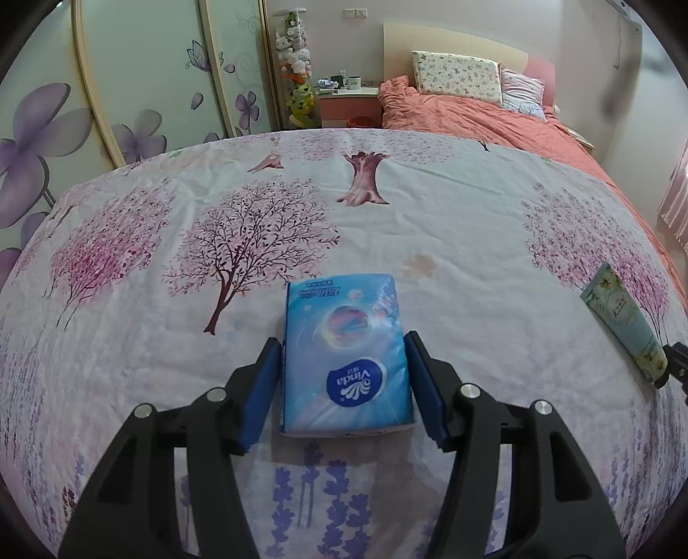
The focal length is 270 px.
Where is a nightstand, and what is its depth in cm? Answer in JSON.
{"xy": [348, 99], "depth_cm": 146.2}
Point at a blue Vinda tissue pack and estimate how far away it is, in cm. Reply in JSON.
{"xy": [346, 357], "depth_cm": 10.2}
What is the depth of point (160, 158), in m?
0.314
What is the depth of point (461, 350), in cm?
12.1
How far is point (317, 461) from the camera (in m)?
0.092
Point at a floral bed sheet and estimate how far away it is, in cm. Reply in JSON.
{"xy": [451, 223], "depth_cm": 17.9}
